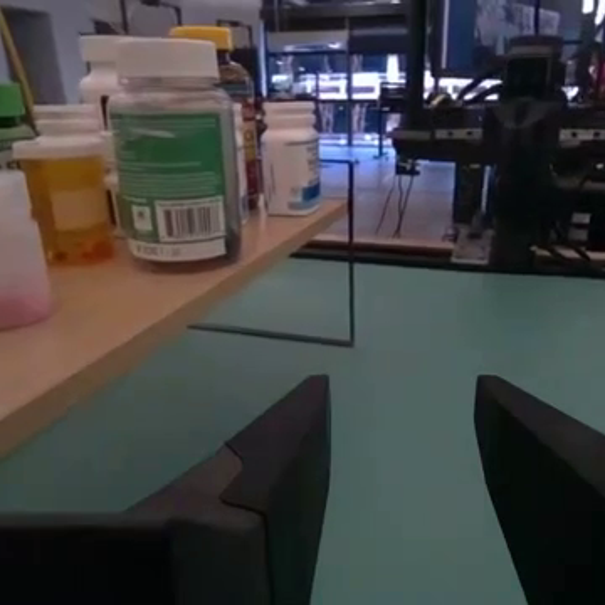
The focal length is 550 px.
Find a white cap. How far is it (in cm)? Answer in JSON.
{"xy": [153, 57], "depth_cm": 26.8}
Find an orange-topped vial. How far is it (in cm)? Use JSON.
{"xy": [59, 160], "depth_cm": 29.3}
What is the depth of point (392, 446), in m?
0.375
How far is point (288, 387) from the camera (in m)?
0.457
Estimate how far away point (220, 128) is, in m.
0.282
